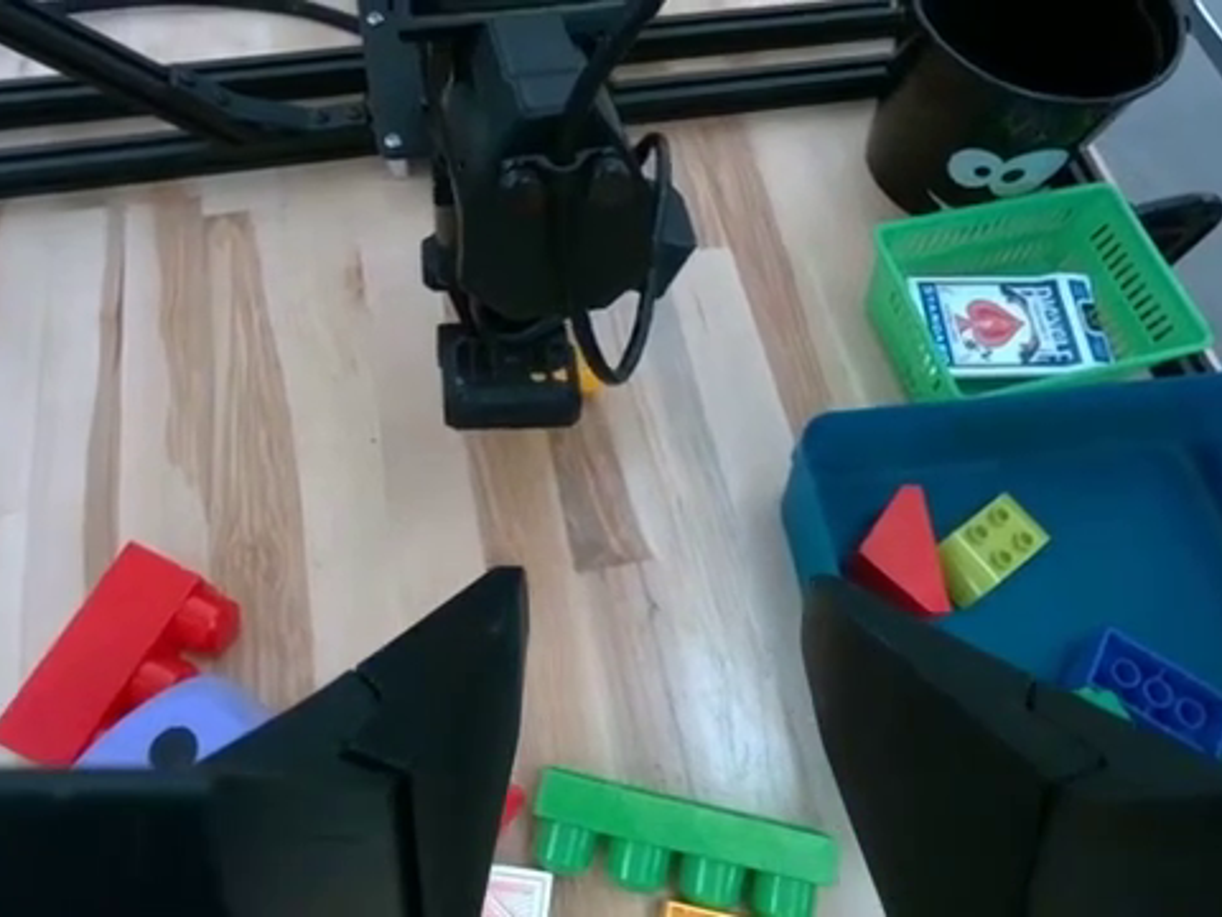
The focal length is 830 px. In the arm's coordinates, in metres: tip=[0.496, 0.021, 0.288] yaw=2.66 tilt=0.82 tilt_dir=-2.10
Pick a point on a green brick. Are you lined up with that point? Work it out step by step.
Green brick: at (683, 836)
Where the gripper would land, going straight down: (580, 786)
Offset right in the image ≈ 0.044 m
Offset up in the image ≈ -0.019 m
Image right, in the arm's axes = (cos(yaw), sin(yaw)) = (cos(2.66), sin(2.66)) = (-0.886, 0.463)
Image up, in the arm's axes = (-sin(yaw), cos(yaw)) = (-0.463, -0.886)
Move = offset right × image right + offset up × image up = 0.044 × (-0.886, 0.463) + (-0.019) × (-0.463, -0.886) = (-0.030, 0.037) m
New position = tip + move = (0.496, 0.021) + (-0.030, 0.037) = (0.466, 0.058) m
Distance to move = √((-0.030)² + 0.037²) = 0.048 m
Lined up (within 0.02 m)? 0.048 ≥ 0.02, so no
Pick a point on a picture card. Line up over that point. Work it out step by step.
Picture card: at (1009, 322)
Where the gripper would land, going straight down: (580, 786)
Offset right in the image ≈ 0.240 m
Offset up in the image ≈ 0.247 m
Image right, in the arm's axes = (cos(yaw), sin(yaw)) = (cos(2.66), sin(2.66)) = (-0.886, 0.463)
Image up, in the arm's axes = (-sin(yaw), cos(yaw)) = (-0.463, -0.886)
Move = offset right × image right + offset up × image up = 0.240 × (-0.886, 0.463) + 0.247 × (-0.463, -0.886) = (-0.327, -0.108) m
New position = tip + move = (0.496, 0.021) + (-0.327, -0.108) = (0.169, -0.087) m
Distance to move = √((-0.327)² + (-0.108)²) = 0.344 m
Lined up to begin with (within 0.02 m)? 0.344 ≥ 0.02, so no
